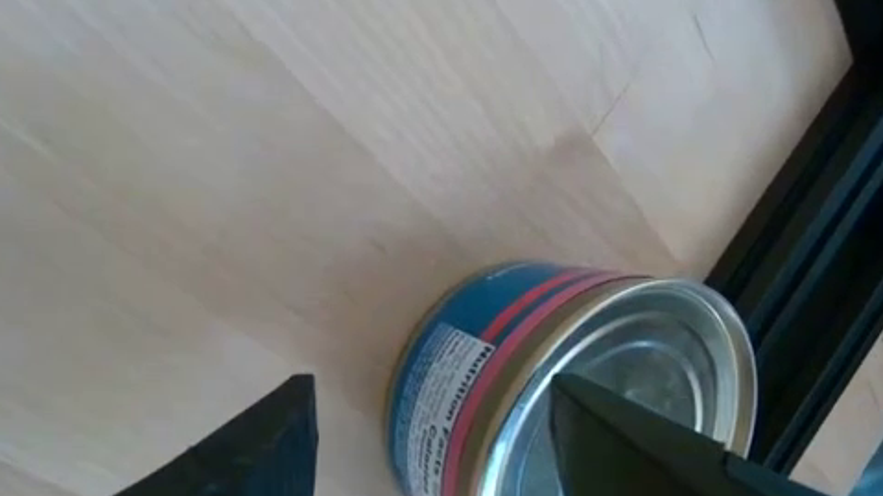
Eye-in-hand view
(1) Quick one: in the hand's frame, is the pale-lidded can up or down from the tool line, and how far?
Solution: up by 0.9 cm
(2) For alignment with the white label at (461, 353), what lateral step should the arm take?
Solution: right by 0.9 cm
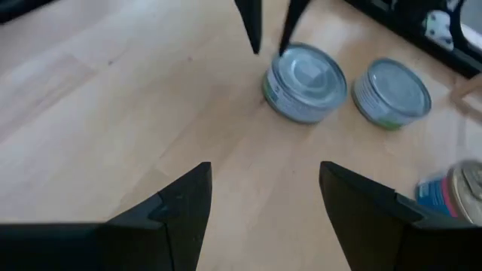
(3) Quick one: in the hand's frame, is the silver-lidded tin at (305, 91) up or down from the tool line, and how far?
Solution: up by 1.2 cm
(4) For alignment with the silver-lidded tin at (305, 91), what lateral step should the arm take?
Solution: right by 5.2 cm
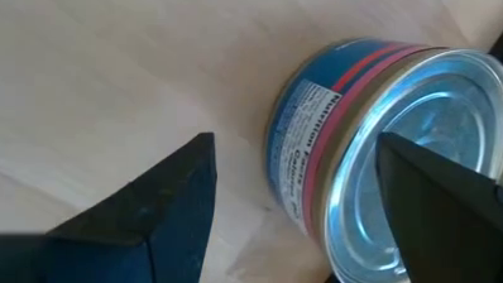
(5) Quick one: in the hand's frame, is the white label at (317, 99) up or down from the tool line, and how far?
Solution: up by 0.6 cm
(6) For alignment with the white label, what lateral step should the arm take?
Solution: right by 0.9 cm
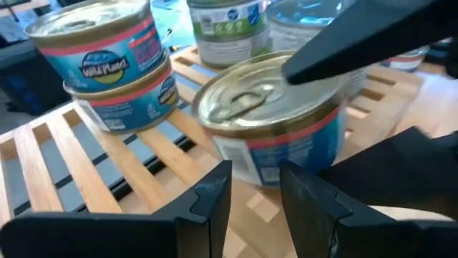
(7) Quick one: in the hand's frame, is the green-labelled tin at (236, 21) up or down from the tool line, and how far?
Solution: up by 7.8 cm
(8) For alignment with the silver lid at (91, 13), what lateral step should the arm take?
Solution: left by 11.0 cm
